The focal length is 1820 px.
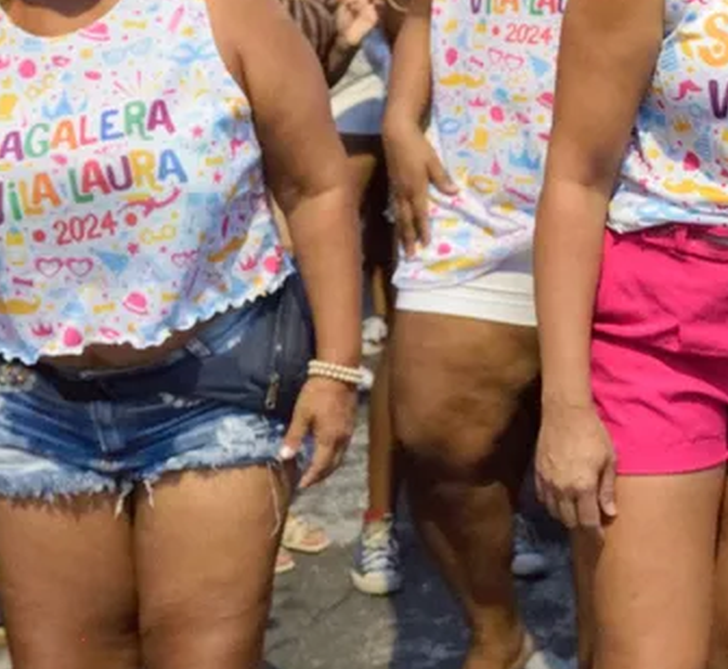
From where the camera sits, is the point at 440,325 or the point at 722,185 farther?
the point at 440,325

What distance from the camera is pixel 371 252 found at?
575 cm

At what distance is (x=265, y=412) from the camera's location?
281 centimetres

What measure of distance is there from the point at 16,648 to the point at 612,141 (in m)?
1.19

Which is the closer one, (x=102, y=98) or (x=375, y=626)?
(x=102, y=98)

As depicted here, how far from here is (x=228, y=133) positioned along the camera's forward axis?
2.73 meters

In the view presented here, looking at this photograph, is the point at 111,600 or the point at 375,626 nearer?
the point at 111,600

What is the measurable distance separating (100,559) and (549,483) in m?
0.71

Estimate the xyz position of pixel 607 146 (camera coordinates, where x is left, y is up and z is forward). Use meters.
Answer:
(-0.34, 0.27, 2.55)

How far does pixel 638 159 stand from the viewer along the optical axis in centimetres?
259

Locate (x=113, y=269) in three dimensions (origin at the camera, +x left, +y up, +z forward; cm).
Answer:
(37, 10, 271)

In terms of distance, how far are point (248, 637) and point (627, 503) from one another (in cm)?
63

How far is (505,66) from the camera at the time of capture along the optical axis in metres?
3.44

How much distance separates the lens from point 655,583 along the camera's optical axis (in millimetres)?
2566

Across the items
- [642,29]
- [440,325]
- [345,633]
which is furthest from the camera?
[345,633]

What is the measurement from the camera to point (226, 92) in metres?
2.72

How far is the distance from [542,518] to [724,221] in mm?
2643

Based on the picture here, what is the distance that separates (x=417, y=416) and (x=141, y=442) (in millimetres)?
972

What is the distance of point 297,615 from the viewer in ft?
15.1

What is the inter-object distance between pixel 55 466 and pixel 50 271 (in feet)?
0.97

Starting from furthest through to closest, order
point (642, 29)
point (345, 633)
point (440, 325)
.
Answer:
point (345, 633)
point (440, 325)
point (642, 29)

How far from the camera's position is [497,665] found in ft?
12.6

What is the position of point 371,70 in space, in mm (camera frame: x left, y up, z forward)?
(-23, 789, 5424)
